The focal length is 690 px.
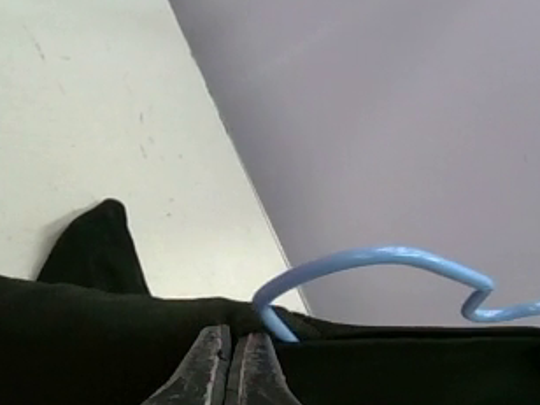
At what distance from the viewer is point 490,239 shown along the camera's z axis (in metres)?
0.809

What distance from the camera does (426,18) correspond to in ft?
2.708

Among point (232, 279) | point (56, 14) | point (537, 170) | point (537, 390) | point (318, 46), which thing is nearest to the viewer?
point (537, 390)

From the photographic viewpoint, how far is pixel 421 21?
82.7 cm

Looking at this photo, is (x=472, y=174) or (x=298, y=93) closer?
(x=472, y=174)

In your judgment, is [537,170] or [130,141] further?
[537,170]

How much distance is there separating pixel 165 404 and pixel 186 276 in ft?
1.850

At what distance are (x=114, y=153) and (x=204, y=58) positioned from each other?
33.4 centimetres

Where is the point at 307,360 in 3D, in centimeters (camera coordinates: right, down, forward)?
(1.5, 6.1, 26.2)

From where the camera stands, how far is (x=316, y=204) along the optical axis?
89.1 cm

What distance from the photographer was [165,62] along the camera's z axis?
808 mm

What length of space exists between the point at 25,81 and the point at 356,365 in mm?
432

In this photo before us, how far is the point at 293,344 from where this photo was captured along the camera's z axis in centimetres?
25.8

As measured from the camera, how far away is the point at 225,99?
3.064 ft

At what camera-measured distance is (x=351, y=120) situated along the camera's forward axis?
867 mm

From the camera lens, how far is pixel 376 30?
0.849 metres

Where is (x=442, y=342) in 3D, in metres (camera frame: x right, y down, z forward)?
(0.071, 0.058, 0.281)

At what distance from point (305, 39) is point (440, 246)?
0.307m

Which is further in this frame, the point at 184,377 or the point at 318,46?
the point at 318,46

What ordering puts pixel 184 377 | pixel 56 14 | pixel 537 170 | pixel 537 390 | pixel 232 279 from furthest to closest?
pixel 537 170
pixel 232 279
pixel 56 14
pixel 537 390
pixel 184 377

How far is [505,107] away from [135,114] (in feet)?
1.354

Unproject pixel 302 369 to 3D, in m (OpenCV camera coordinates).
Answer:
(0.013, 0.065, 0.263)

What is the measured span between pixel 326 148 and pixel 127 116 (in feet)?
0.941
